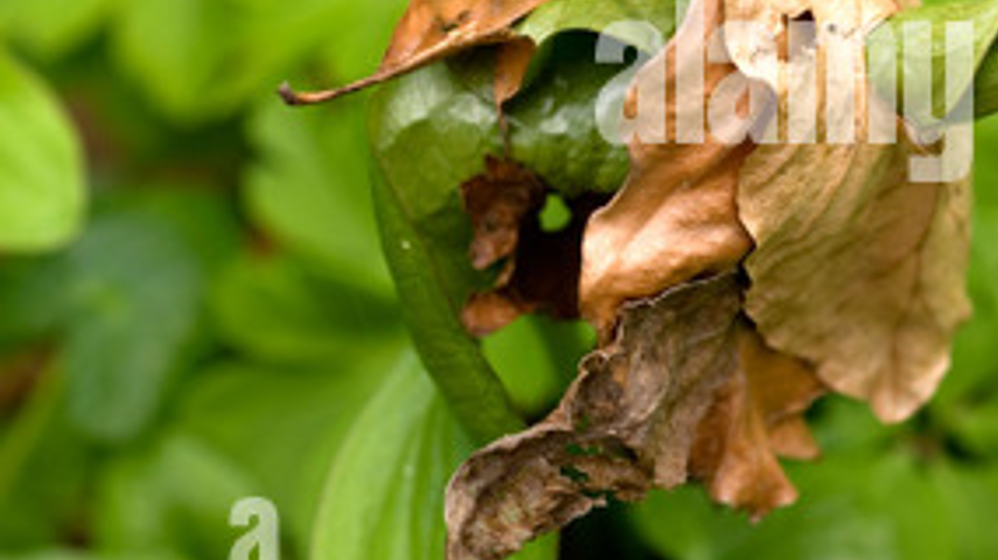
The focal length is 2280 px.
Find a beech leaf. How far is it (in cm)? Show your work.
Position in the image: (639, 428)
Edges: (449, 530), (779, 358)
Size in the image = √((779 - 449)² + (530 - 358)²) = 372 px
True size ≈ 4.0 cm
Distance from the camera = focal length · true size / size in the image = 2280 · 4.0 / 372 = 24.5 cm
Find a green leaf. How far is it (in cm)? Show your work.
Position in the image: (439, 225)
Edges: (421, 68), (477, 442)
Size in the image = √((477 - 421)² + (442 - 68)²) = 378 px
True size ≈ 4.1 cm
Distance from the camera = focal length · true size / size in the image = 2280 · 4.1 / 378 = 24.7 cm
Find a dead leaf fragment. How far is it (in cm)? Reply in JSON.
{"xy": [821, 201], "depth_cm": 24.1}
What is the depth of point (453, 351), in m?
0.26
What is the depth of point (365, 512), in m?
0.27
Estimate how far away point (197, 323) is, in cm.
41.5
